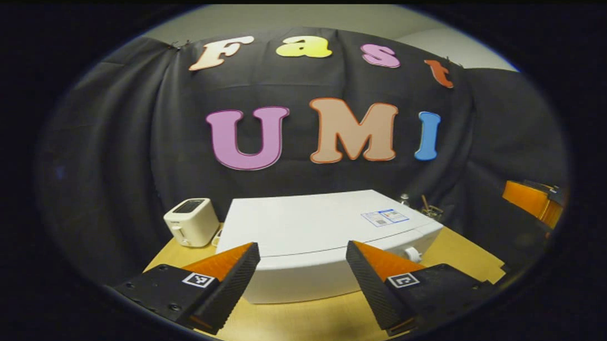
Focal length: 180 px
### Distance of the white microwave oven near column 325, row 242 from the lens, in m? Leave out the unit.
0.24

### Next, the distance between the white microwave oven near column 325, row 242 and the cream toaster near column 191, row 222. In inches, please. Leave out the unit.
17

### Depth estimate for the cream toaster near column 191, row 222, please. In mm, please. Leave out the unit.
440

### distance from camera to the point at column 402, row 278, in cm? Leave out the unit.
7

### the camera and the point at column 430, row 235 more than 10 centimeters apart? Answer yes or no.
yes

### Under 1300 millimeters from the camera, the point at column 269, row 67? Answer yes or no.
yes

